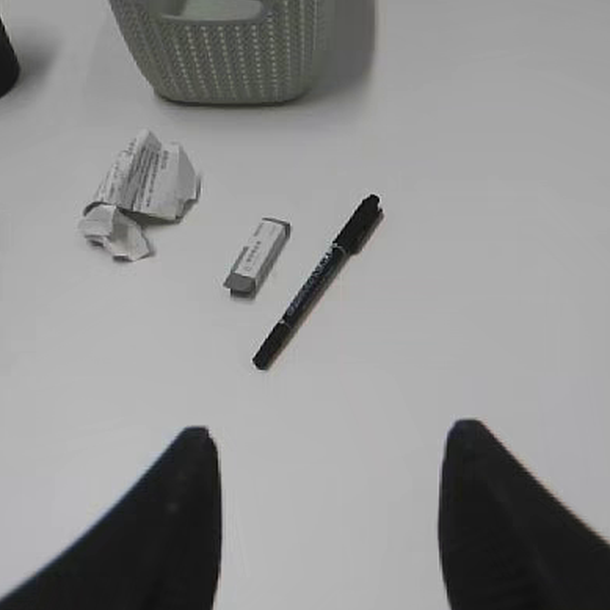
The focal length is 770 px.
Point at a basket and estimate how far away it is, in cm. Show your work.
Pixel: (220, 38)
Opposite edges: (126, 39), (328, 39)
Span in the image = 328 - 126 = 202 px
True span ~ 13.1 cm
Depth = focal length * true span / span in the image = 770 * 13.1 / 202 = 49.9 cm
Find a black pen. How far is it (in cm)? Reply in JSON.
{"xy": [348, 242], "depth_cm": 44.7}
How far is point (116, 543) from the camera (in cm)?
8.4
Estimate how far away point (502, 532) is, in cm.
8.8
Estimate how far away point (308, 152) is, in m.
0.509
